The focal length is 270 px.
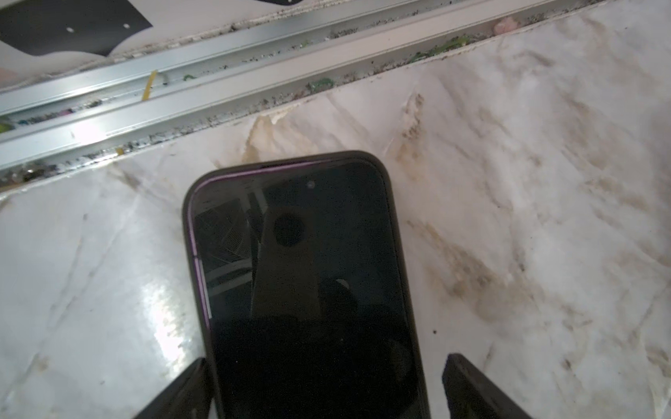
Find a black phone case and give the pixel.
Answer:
[395, 219]

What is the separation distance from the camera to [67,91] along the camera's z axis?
133 mm

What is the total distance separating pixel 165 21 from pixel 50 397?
159 millimetres

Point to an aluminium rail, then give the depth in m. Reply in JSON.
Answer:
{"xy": [199, 68], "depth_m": 0.149}

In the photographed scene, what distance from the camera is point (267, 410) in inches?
3.52

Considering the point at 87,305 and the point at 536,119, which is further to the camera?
the point at 536,119

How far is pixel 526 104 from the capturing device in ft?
0.43

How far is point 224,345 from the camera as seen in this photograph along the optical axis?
3.50 inches

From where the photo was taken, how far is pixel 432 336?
11.2cm

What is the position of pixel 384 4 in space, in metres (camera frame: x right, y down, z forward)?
(0.030, -0.119, 0.173)

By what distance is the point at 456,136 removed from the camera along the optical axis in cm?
12.3

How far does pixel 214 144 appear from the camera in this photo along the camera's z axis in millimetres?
104

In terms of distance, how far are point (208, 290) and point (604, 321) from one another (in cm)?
17.8

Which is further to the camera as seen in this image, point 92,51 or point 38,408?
point 92,51

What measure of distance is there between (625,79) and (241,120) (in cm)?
19.1

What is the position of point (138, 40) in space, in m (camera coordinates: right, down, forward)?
(-0.103, -0.082, 0.139)

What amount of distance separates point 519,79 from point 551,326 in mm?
109

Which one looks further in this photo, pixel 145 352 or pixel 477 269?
pixel 477 269

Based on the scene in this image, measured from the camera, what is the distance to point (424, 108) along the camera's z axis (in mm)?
122
